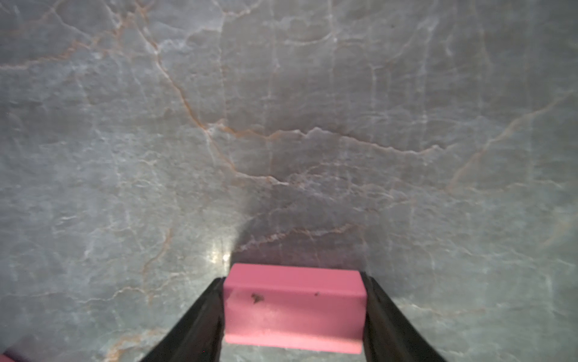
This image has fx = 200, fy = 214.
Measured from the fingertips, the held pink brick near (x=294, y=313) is 1.1 cm away.
